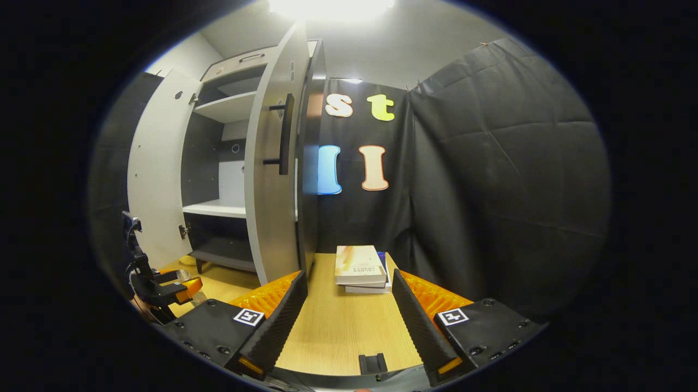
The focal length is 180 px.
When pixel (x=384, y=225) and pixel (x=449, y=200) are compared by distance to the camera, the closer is pixel (x=449, y=200).
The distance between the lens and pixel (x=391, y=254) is 112.8 cm.
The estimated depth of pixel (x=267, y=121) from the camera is 22.1 cm.
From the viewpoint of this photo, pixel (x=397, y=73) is 108.0 cm away.
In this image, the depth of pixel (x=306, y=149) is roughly 47.6 cm.
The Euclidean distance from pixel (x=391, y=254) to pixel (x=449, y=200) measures 59.3 cm.
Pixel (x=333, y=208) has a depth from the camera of 100.5 cm.
